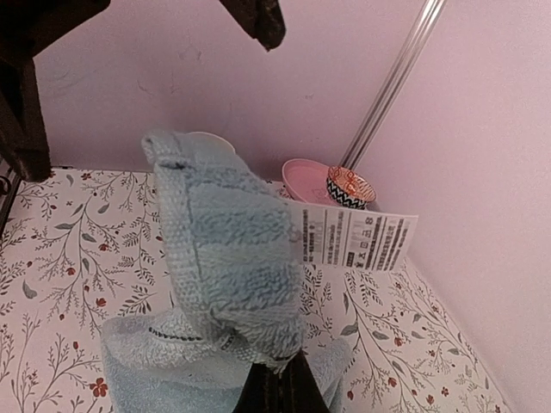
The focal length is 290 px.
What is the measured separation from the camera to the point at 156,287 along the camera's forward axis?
321mm

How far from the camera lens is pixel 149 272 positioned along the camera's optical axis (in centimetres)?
33.4

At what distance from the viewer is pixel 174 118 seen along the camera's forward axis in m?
0.503

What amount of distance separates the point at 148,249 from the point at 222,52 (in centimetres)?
34.6

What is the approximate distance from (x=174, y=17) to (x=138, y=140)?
0.233 m

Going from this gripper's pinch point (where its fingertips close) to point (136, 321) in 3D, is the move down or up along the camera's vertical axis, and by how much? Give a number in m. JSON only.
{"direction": "down", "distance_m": 0.071}

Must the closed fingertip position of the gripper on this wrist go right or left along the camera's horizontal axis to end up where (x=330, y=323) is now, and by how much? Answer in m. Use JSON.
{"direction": "right", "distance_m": 0.072}

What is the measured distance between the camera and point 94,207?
0.370m

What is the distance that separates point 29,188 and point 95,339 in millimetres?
266

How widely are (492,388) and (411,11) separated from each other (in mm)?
782

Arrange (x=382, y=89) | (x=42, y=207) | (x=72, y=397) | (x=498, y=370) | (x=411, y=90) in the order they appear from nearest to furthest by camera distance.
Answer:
(x=72, y=397) < (x=42, y=207) < (x=498, y=370) < (x=411, y=90) < (x=382, y=89)

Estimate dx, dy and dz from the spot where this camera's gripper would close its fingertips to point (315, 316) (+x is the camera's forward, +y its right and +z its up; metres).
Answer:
(0.284, 0.051, -0.099)

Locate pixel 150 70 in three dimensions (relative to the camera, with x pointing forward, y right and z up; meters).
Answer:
(0.426, -0.212, 0.226)

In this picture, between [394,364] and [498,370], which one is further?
[498,370]

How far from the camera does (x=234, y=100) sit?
53.0cm

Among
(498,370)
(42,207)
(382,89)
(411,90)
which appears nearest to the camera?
(42,207)

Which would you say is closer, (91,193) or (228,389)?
(228,389)

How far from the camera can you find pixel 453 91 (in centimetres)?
49.9

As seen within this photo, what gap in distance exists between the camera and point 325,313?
0.387m

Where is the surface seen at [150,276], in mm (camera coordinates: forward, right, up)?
(329, -155, -88)

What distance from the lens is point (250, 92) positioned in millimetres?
531

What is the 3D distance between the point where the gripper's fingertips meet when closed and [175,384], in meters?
0.216

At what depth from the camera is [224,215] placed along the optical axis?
0.227ft

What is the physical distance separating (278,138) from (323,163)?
6.24 inches

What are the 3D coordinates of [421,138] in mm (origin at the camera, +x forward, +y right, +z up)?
(574, 314, 144)

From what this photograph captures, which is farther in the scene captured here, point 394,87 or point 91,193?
point 394,87

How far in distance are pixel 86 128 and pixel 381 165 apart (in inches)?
25.11
